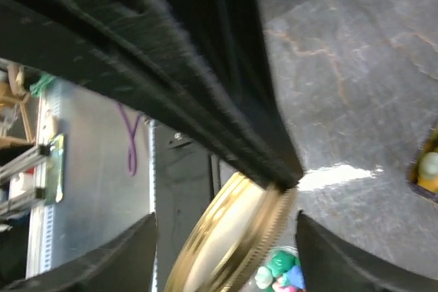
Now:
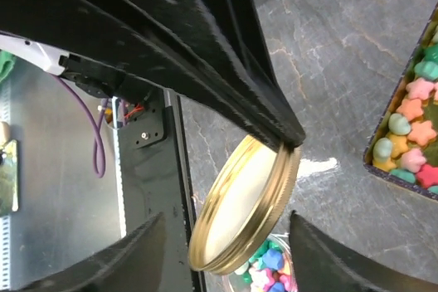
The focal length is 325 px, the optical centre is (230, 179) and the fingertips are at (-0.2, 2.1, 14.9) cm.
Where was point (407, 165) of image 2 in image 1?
out of view
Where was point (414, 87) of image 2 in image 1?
out of view
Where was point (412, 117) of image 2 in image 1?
out of view
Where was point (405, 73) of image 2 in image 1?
out of view
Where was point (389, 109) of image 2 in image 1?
out of view
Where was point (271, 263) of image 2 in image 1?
[296, 281]
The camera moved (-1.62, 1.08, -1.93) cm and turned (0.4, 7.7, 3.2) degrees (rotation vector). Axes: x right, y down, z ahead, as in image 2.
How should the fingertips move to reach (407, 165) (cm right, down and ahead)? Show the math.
Same point in image 1: out of view, so can't triangulate
Depth ≈ 30.8 cm
Right of the camera = (x − centre x) × depth ÷ focal length = (407 − 230) × 30.8 ÷ 325 = 16.8 cm
Down from the camera = (y − centre y) × depth ÷ focal length = (165 − 179) × 30.8 ÷ 325 = -1.3 cm
Offset = (right, down, depth) − fingertips = (16.8, -1.3, 30.8) − (-0.2, 2.1, 14.9) = (17.0, -3.4, 15.9) cm
If I closed now, would that point be between the fingertips? no
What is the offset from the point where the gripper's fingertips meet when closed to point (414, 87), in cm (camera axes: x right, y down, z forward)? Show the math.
Same point in image 1: out of view, so can't triangulate
Depth ≈ 31.3 cm
Right of the camera ≈ 17.9 cm
Down from the camera ≈ -8.9 cm
Offset = (right, down, depth) − fingertips = (17.9, -8.9, 31.3) − (-0.2, 2.1, 14.9) = (18.1, -11.0, 16.4) cm
If I closed now, would that point be between the fingertips? no
